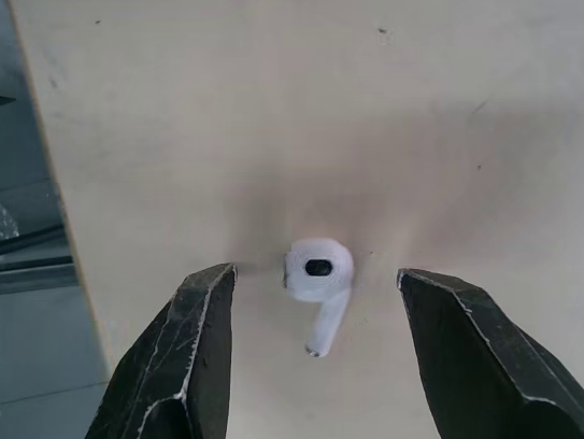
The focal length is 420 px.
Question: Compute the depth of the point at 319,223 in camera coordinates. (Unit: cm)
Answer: 10.5 cm.

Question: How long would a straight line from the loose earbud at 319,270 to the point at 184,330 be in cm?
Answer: 4.2 cm.

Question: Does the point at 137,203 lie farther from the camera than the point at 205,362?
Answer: Yes.

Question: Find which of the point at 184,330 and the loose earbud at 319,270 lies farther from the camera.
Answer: The loose earbud at 319,270.

